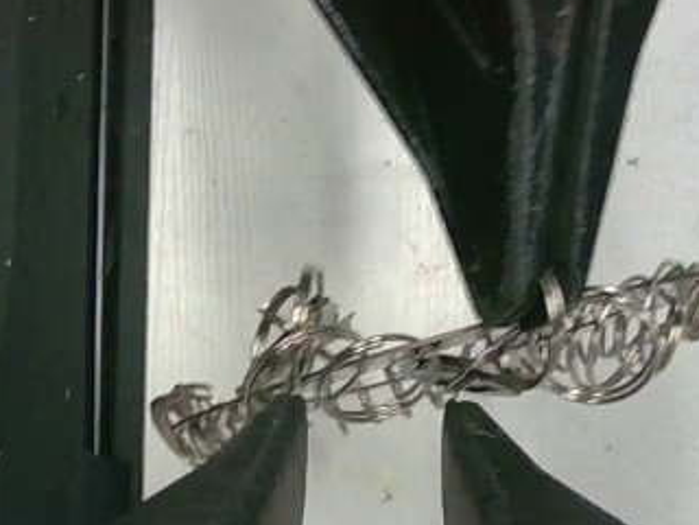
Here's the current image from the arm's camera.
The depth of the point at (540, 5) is 11.6 centimetres.
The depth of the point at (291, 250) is 39.0 centimetres.
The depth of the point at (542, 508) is 9.2 centimetres.
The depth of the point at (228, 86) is 39.9 centimetres.
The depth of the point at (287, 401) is 13.8 centimetres.
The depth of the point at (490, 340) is 14.2 centimetres.
